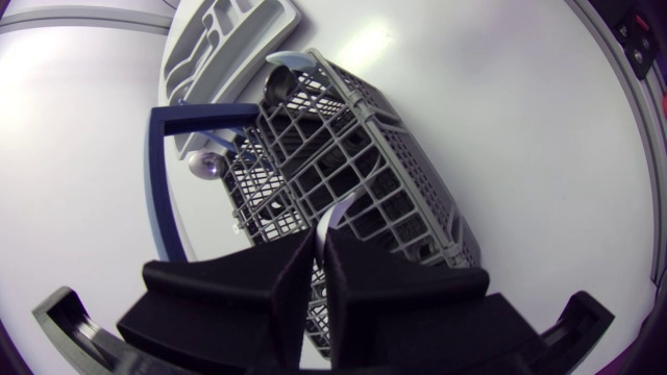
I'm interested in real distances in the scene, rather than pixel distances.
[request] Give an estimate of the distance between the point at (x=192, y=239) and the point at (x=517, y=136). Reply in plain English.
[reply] Looks like 0.698 m.
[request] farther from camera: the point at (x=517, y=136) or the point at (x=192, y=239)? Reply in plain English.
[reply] the point at (x=192, y=239)
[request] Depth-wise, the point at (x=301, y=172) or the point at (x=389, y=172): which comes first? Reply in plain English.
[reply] It looks like the point at (x=389, y=172) is nearer.
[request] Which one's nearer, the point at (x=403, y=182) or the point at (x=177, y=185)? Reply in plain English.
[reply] The point at (x=403, y=182) sits closer.
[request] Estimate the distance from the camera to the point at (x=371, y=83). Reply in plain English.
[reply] Close to 0.245 m.
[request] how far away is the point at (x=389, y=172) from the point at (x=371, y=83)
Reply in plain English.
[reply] They're about 0.154 m apart.
